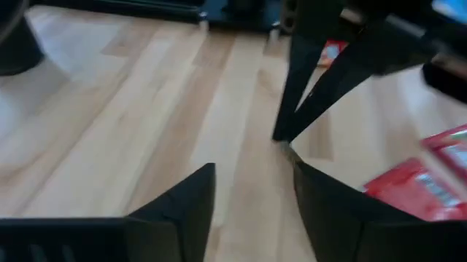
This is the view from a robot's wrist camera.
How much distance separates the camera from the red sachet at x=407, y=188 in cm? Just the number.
20.4
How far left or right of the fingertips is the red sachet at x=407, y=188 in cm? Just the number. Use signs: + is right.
14.0
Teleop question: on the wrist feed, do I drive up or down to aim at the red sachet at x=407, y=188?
down
